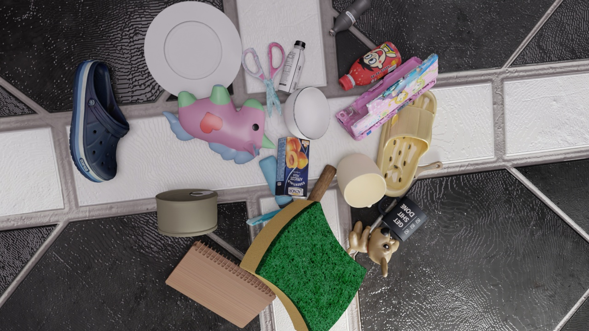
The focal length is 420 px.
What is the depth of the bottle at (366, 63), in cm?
93.3
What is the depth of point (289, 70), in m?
0.904
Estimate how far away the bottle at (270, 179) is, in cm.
95.1
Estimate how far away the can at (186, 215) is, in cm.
89.4
